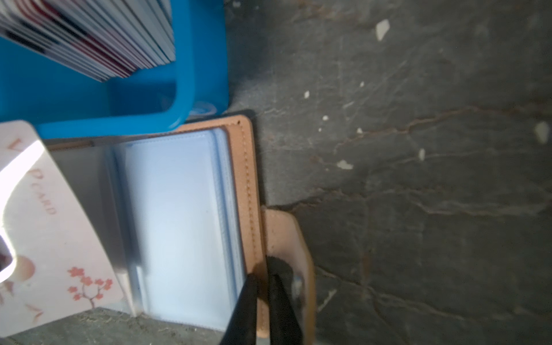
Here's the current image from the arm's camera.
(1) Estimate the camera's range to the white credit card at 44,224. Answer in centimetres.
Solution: 8.4 cm
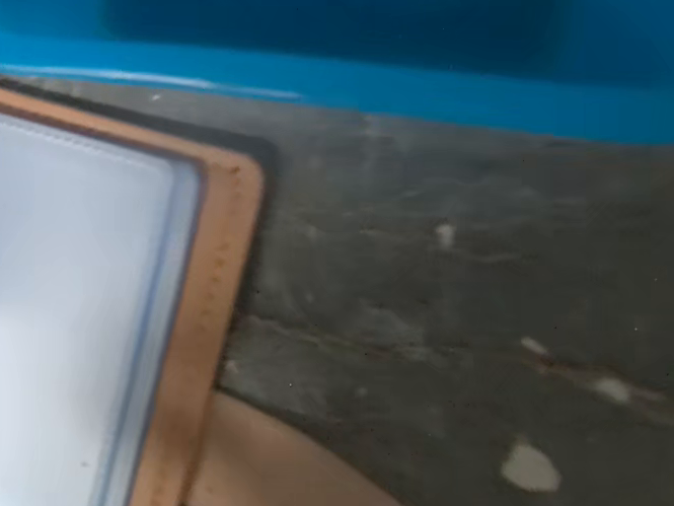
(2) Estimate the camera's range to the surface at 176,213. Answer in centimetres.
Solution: 12.6 cm
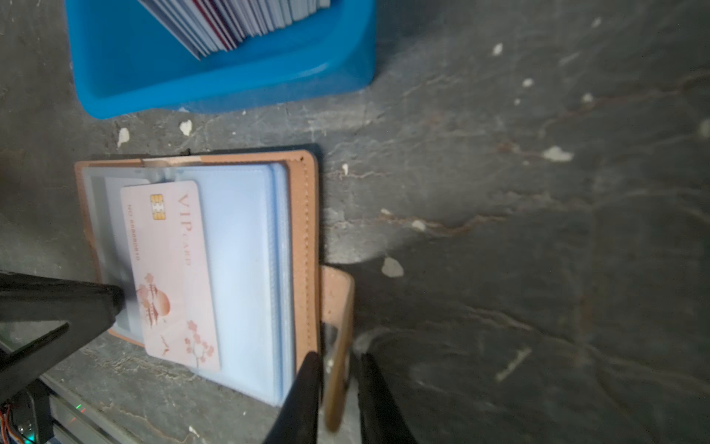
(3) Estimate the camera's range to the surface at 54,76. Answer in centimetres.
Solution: 16.0 cm
